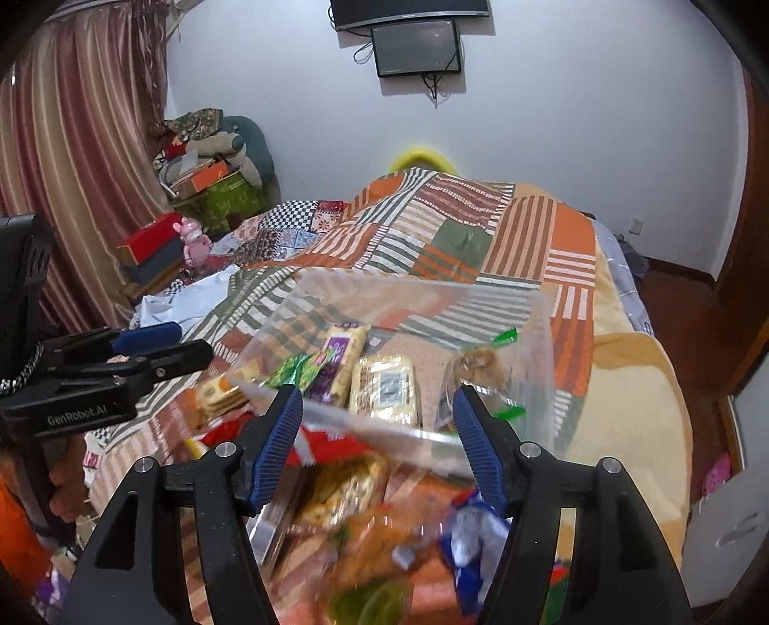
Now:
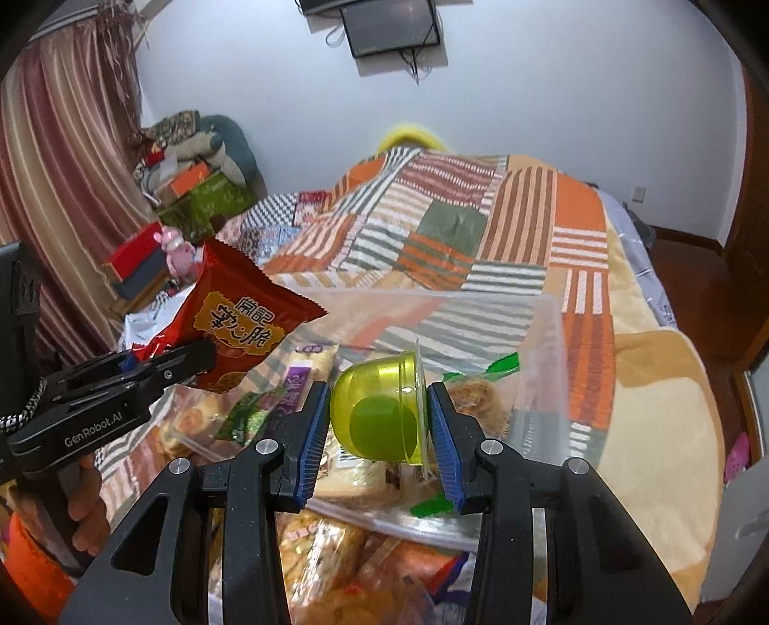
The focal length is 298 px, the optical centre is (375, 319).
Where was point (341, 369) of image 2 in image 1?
[372, 344]
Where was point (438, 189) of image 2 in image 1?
[451, 209]
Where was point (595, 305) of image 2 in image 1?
[580, 313]
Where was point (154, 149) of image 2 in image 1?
[175, 142]
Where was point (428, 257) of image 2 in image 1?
[440, 267]
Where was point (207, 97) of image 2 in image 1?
[232, 98]
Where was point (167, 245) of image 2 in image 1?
[186, 236]
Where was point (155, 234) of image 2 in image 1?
[174, 224]
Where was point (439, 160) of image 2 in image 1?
[453, 183]
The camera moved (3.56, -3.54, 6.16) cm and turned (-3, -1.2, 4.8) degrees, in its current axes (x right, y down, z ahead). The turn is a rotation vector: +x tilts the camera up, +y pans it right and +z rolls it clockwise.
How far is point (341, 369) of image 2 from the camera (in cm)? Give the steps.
In image 1: (372, 344)
Lens distortion: small
Without the rotation = (372, 344) rotated by (3, 1.2, -4.8) degrees = (380, 328)
Disparity in y = 328 − 369 = -41 px
Pixels from centre = 328 − 319 = 9 px
Depth = (focal length × move down − pixels from centre × move ahead) / disparity = (298 × (-3.54) − 9 × 6.16) / (-41) = (-1054.92 − 55.44) / (-41) = -1110.36 / (-41) = 27.1 cm
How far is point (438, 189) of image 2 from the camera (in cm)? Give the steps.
In image 1: (451, 209)
Lens distortion: too large to triangulate
Depth by eye ≈ 52.5 cm
